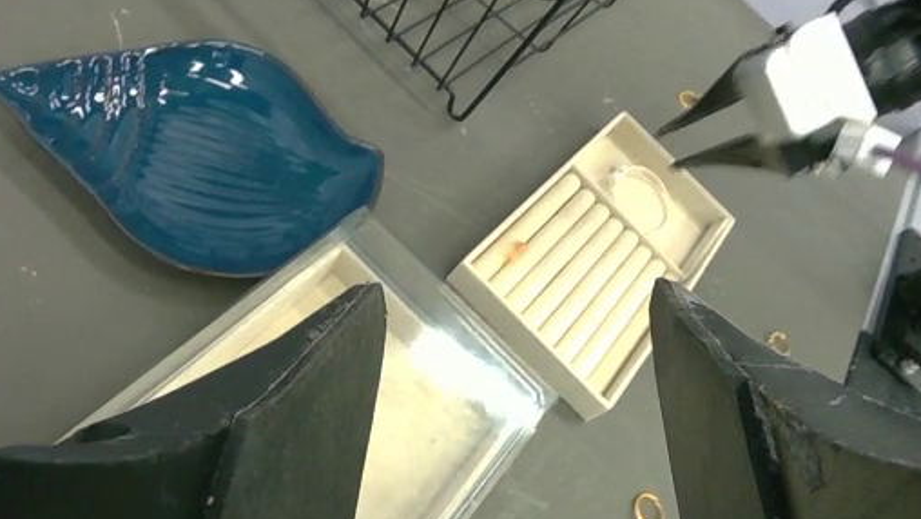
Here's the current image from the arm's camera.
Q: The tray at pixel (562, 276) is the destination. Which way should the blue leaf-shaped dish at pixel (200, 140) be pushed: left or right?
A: Right.
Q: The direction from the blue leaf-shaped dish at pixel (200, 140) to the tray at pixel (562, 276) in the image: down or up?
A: Down.
